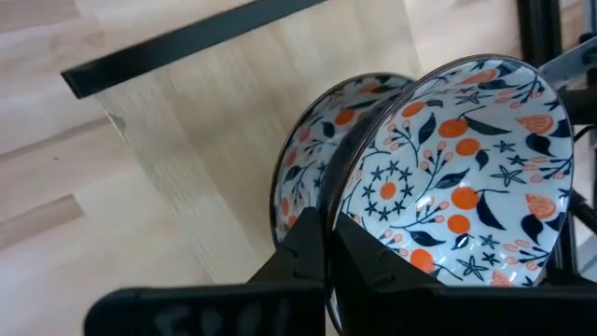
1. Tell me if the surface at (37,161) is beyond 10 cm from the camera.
yes
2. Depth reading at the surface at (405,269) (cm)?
6.6 cm
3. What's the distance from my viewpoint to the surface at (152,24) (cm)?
31.2 cm
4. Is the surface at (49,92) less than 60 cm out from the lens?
yes
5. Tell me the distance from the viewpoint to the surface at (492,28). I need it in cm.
51.8 cm
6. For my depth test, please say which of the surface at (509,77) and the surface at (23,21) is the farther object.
the surface at (23,21)
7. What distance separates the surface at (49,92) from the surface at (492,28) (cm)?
64.0 cm
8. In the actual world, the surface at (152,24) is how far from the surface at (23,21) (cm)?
10.4 cm
